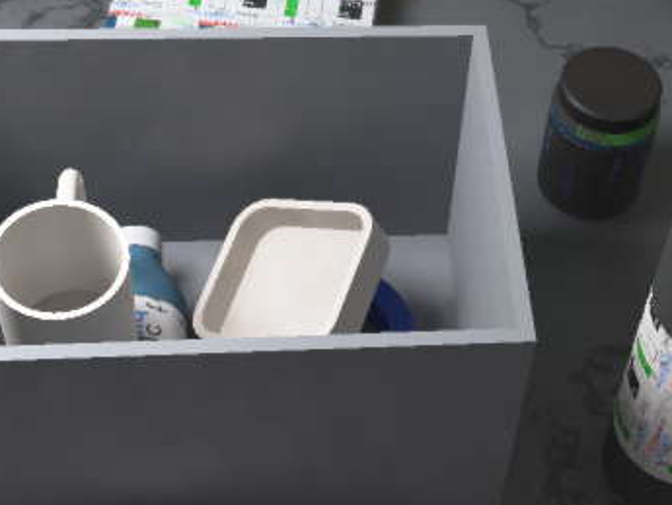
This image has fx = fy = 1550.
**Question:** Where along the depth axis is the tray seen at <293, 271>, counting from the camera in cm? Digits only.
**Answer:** 86.0

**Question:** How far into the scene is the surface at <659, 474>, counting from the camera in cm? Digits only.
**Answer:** 79.3

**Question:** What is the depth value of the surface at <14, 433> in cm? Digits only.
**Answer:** 72.5

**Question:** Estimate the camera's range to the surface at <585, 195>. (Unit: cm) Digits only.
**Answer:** 92.7

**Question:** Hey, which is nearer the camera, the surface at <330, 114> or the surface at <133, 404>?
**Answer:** surface at <133, 404>

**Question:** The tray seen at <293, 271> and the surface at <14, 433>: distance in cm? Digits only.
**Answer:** 19.7

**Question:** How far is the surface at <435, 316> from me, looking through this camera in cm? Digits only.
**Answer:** 90.1

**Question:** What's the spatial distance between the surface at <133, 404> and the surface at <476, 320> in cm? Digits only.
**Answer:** 20.4

